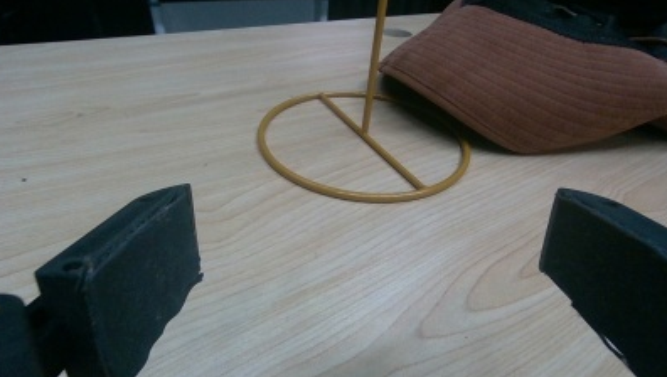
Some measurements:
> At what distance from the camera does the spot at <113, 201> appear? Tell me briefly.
Depth: 20.9 cm.
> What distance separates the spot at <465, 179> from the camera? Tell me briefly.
Estimated at 24.9 cm.
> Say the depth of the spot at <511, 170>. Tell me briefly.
Somewhere near 26.1 cm.
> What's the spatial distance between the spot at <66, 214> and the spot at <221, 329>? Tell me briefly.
It comes to 11.8 cm.
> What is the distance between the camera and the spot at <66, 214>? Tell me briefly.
It's roughly 19.7 cm from the lens.
